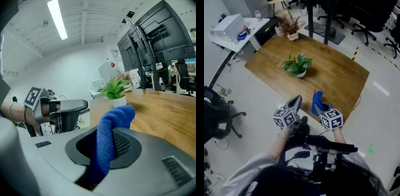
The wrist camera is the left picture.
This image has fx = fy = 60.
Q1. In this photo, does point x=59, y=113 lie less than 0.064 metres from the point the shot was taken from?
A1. No

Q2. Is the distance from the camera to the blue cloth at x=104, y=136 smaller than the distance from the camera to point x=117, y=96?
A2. Yes

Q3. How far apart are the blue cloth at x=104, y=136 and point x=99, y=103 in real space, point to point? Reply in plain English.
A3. The Euclidean distance from the blue cloth at x=104, y=136 to point x=99, y=103 measures 54.7 centimetres.

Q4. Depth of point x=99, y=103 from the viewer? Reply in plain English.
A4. Looking through the camera, point x=99, y=103 is about 62.3 centimetres away.

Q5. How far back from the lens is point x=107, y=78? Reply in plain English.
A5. Point x=107, y=78 has a depth from the camera of 173.9 centimetres.

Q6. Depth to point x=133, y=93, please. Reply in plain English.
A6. From the viewpoint of this photo, point x=133, y=93 is 52.6 centimetres away.

